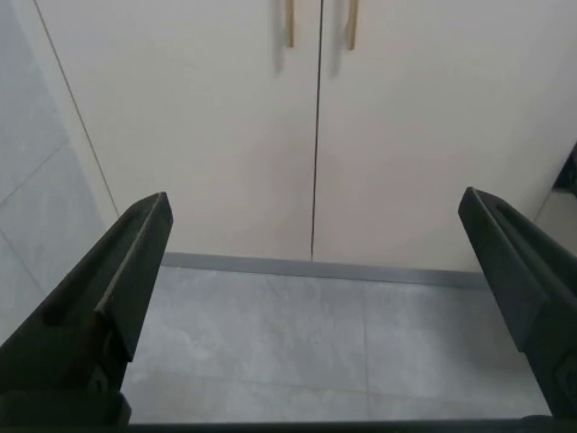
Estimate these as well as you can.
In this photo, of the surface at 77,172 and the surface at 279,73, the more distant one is the surface at 77,172.
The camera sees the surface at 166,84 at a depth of 0.620 metres.
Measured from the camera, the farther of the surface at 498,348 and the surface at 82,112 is the surface at 498,348.
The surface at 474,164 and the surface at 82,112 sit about 0.667 metres from each other.
